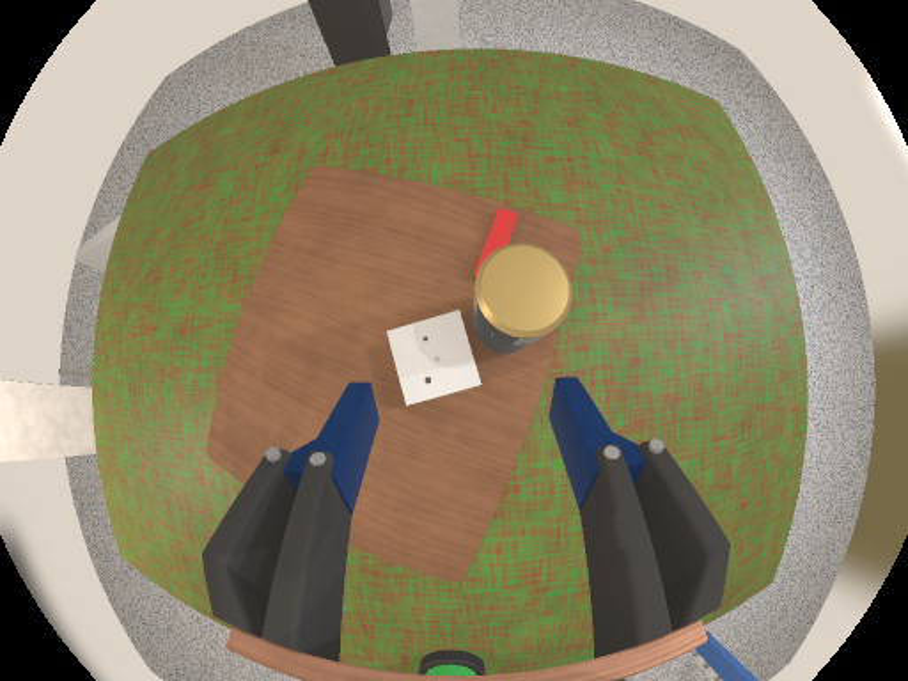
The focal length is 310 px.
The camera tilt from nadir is 8 degrees.
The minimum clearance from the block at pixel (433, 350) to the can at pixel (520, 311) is 9 mm.
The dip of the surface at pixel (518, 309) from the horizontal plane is 0 degrees.
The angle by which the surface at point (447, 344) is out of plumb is 90 degrees.
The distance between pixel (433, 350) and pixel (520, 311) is 98 mm.
